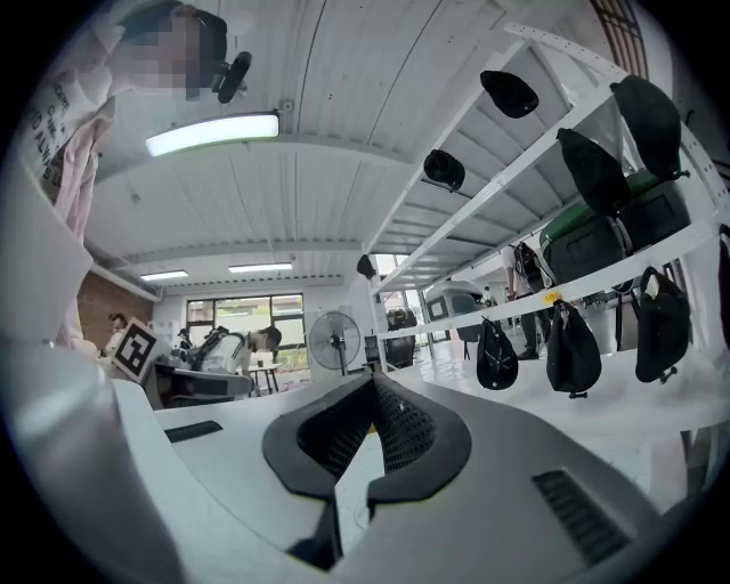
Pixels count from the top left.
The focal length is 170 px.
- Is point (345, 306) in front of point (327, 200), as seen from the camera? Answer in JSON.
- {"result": false}
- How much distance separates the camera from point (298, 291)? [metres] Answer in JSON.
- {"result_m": 4.53}
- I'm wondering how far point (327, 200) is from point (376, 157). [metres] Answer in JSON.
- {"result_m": 0.95}
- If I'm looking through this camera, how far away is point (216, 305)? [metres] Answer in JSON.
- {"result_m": 3.79}
